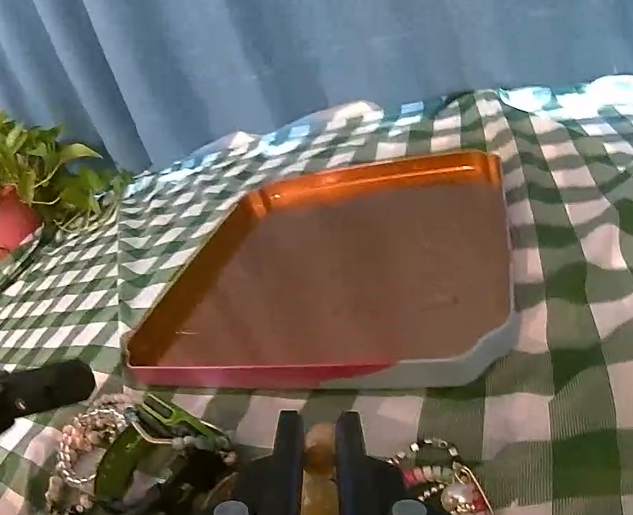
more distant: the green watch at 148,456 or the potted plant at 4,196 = The potted plant.
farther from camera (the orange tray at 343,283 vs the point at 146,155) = The point at 146,155.
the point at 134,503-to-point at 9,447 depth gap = 4 inches.
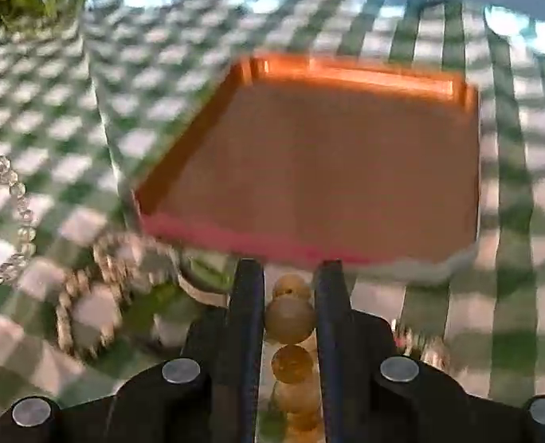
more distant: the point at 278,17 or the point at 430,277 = The point at 278,17.
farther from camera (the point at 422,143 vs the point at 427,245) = The point at 422,143.
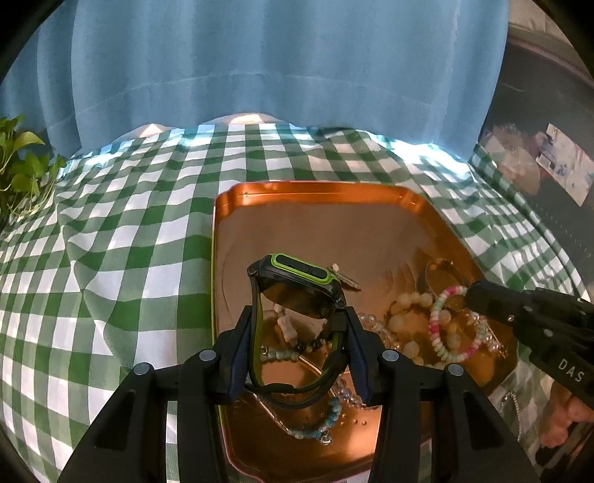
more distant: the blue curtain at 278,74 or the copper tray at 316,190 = The blue curtain.
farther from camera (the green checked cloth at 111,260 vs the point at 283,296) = The green checked cloth at 111,260.
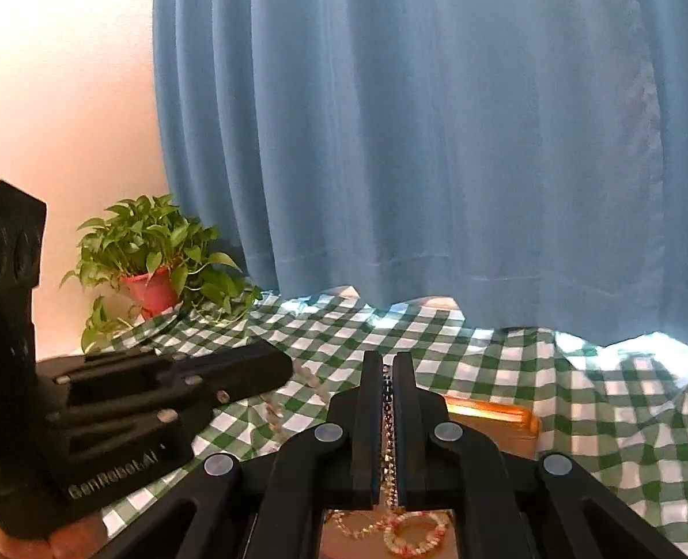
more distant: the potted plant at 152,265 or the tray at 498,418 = The potted plant.
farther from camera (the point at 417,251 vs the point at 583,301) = The point at 417,251.
